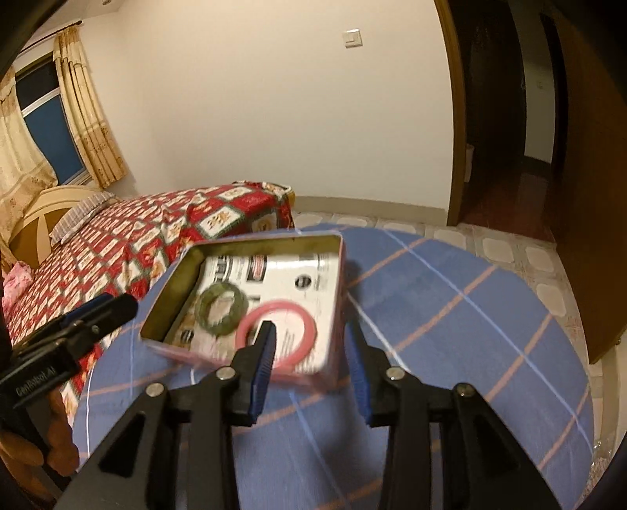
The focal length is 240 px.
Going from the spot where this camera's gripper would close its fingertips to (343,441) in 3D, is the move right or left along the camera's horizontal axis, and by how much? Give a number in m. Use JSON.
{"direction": "right", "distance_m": 0.027}

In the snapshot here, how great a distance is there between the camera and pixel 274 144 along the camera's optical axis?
135.8 cm

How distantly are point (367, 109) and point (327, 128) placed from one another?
0.258 meters

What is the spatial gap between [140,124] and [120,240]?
75.10 inches

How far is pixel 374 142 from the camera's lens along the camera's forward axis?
1102 mm

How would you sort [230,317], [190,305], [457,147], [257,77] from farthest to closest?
[257,77]
[457,147]
[190,305]
[230,317]

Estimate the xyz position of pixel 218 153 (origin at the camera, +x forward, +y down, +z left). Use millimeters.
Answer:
(1582, -857, 659)

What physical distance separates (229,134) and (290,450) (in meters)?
1.741

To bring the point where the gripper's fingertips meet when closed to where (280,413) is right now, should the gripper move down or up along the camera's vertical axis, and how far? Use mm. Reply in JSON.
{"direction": "down", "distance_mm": 82}

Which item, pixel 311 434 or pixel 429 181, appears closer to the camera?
pixel 311 434

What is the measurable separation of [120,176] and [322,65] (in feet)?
5.964

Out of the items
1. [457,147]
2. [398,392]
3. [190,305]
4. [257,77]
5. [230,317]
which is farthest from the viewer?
[257,77]

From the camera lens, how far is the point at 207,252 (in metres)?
0.304

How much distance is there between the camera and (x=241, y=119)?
130.2 cm

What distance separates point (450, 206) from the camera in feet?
3.759

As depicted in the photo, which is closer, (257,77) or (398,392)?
(398,392)

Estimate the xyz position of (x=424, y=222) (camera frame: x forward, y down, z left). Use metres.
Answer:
(1.285, -0.267, -0.705)

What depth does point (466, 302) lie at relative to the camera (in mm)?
193

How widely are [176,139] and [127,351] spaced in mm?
2054

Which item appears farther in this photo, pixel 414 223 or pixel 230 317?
pixel 414 223

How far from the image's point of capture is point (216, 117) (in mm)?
1357

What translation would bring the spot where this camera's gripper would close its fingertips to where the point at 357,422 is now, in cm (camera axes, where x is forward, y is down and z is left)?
(2.3, 8.1, -3.8)

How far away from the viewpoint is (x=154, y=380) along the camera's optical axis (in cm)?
20.8

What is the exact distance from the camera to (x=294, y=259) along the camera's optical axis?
0.285 m

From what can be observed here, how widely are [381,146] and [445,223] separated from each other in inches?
22.74

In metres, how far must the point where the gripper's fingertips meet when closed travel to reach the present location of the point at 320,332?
0.093

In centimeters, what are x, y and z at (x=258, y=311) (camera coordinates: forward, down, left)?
(24.6, 4.6, 5.0)
